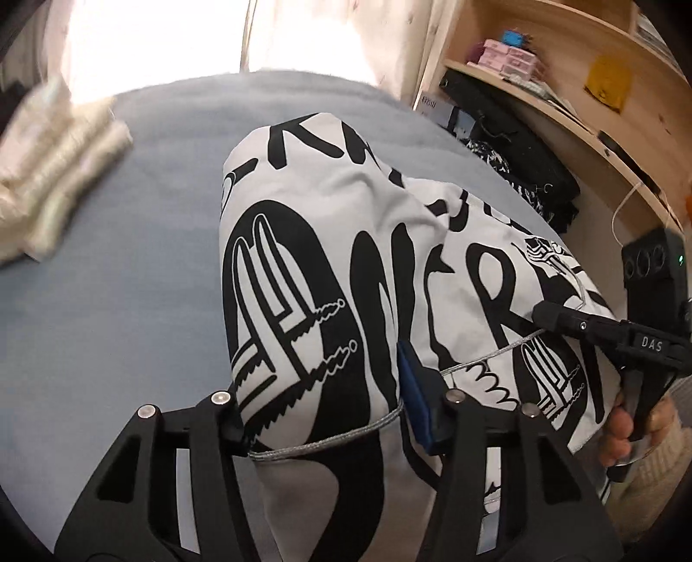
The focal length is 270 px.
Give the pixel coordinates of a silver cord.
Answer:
(333, 440)

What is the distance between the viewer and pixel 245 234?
108mm

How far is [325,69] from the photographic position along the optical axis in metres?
1.074

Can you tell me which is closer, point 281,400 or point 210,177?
point 281,400

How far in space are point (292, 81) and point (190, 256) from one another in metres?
0.829

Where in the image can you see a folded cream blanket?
(52, 173)

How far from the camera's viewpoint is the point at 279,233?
105 mm

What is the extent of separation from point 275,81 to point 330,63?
0.575m

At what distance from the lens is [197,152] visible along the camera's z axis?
0.360 m

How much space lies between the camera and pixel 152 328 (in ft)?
0.604

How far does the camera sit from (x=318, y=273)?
0.324ft

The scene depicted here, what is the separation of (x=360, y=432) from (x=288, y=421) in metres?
0.024

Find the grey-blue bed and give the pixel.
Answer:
(108, 303)

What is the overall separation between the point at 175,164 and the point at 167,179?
0.139 ft

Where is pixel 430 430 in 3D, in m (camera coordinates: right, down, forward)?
(0.027, 0.046, 0.066)

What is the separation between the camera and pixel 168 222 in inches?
10.27

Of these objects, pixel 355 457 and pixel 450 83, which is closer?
pixel 355 457

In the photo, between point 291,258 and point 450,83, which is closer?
point 291,258

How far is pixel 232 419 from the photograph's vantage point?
7.3 centimetres

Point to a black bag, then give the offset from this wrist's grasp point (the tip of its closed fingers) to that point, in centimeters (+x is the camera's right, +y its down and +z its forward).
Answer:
[519,151], offset (76.2, -56.8, 72.3)

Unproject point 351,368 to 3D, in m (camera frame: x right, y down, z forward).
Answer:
(0.004, 0.030, 0.085)
